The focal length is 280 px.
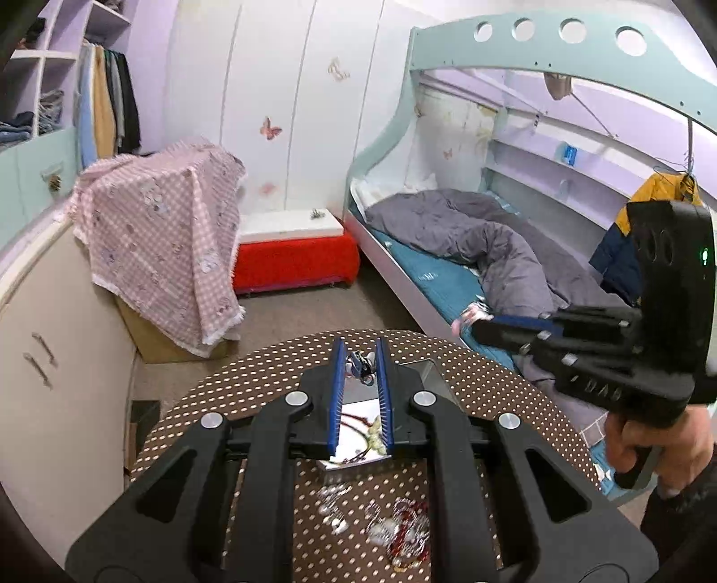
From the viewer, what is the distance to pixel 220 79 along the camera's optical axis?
3.315 feet

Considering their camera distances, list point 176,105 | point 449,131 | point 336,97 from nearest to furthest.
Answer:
point 176,105 → point 336,97 → point 449,131

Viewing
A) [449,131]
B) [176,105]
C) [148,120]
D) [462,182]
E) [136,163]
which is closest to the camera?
[136,163]

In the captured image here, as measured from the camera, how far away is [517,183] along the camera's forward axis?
1.73m

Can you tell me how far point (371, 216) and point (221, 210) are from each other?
0.76m

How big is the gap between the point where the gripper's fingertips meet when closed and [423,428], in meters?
0.06

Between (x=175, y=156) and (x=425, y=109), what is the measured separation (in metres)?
1.47

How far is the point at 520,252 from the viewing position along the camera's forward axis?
0.91m

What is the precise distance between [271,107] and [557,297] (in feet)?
5.42

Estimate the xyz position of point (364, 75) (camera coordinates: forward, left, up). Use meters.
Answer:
(1.279, -0.025, 1.156)

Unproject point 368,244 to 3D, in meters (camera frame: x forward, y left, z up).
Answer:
(1.454, -0.044, 0.175)

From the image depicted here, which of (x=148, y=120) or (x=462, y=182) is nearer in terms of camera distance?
(x=148, y=120)

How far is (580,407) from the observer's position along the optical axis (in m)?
0.47

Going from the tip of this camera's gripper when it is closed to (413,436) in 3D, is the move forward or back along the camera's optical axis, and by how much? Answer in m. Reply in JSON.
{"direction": "back", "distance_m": 0.063}

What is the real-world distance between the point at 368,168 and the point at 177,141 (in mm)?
1138

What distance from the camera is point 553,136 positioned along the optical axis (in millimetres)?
1359

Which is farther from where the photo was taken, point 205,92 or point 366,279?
point 366,279

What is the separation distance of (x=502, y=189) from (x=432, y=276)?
1326 millimetres

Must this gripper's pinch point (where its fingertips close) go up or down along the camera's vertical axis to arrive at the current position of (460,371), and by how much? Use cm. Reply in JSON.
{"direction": "down", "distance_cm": 9.6}

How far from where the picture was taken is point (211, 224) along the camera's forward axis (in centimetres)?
77.8

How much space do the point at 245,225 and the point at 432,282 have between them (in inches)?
38.47

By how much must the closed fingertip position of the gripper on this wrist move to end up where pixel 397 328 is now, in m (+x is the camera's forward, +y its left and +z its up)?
(1.308, -0.198, -0.229)

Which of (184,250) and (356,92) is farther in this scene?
(356,92)

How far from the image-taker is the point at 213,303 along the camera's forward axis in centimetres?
81.2

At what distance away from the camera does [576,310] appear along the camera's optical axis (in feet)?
0.52

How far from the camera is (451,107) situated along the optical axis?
1.56m

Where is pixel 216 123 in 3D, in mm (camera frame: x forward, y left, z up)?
(1144, 754, 810)
